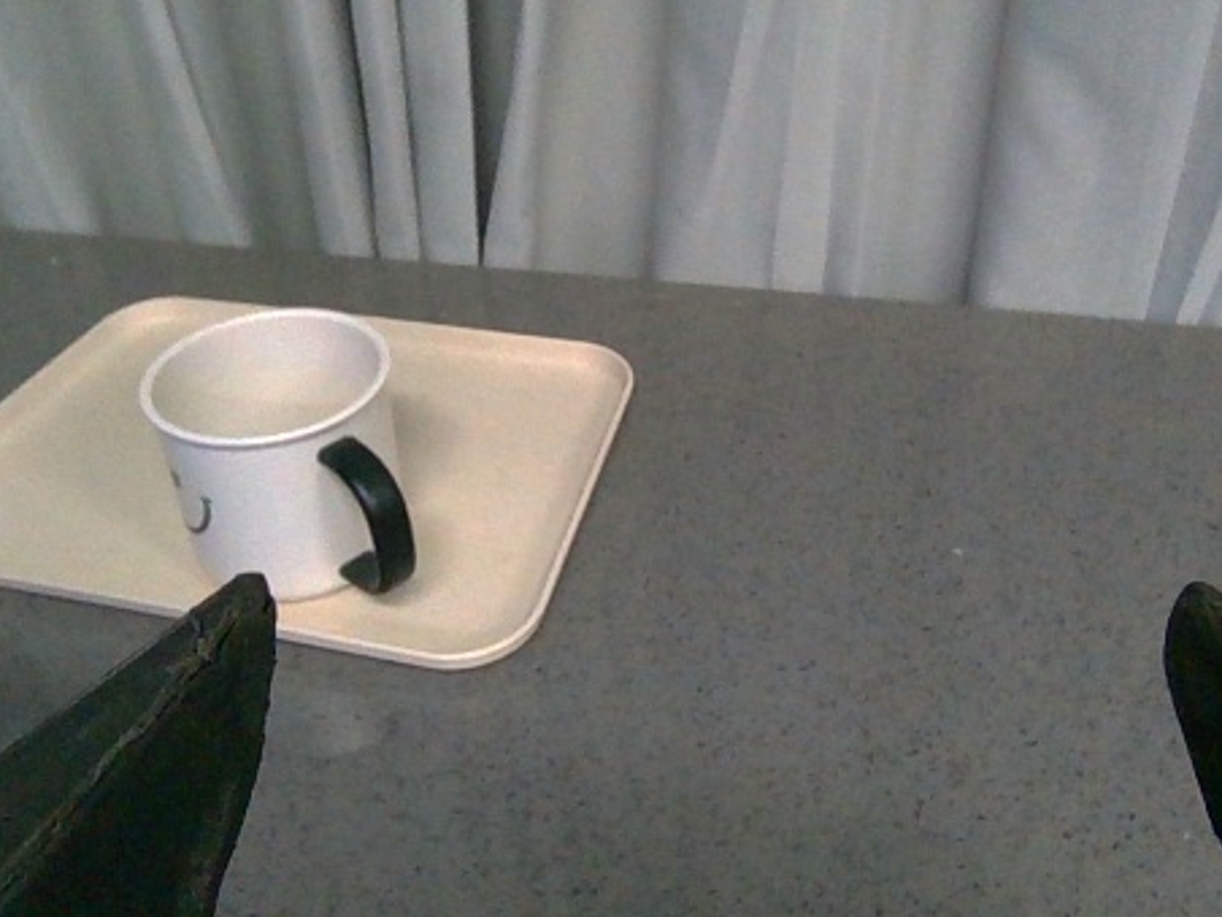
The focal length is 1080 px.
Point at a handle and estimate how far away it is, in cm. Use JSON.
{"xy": [382, 566], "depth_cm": 39.8}
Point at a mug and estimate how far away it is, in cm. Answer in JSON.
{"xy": [269, 409], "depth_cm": 46.1}
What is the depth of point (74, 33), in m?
0.68
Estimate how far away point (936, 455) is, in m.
0.51
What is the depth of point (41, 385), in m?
0.56
